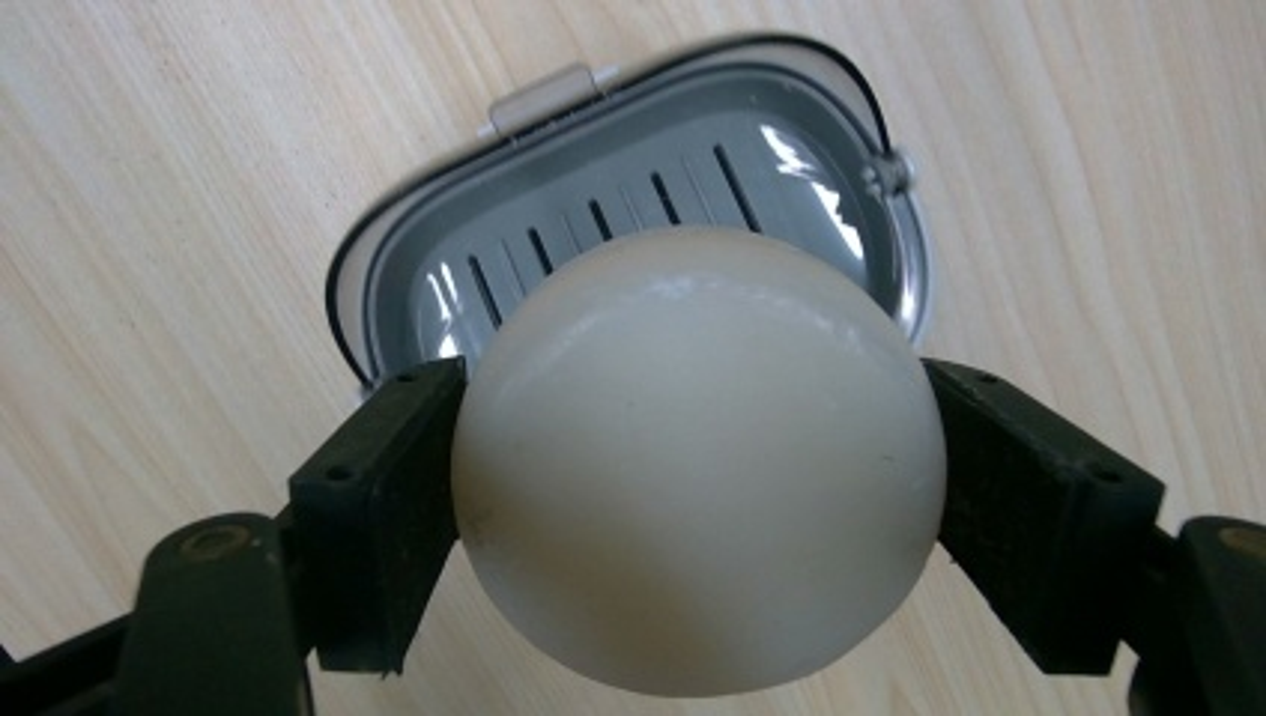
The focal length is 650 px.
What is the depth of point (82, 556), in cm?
20.5
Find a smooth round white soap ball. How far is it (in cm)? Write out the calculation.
Location: (700, 443)
Endpoints: (455, 462), (942, 462)
Apparent size = 942 - 455 = 487 px
True size ≈ 6.2 cm
Distance = focal length × true size / apparent size = 650 × 6.2 / 487 = 8.3 cm
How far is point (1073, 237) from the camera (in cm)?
19.1
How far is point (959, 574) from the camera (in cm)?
21.6
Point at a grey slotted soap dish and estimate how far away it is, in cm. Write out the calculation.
Location: (736, 138)
Endpoints: (355, 227), (908, 181)
Apparent size = √((908 - 355)² + (227 - 181)²) = 555 px
True size ≈ 15.3 cm
Distance = focal length × true size / apparent size = 650 × 15.3 / 555 = 17.9 cm
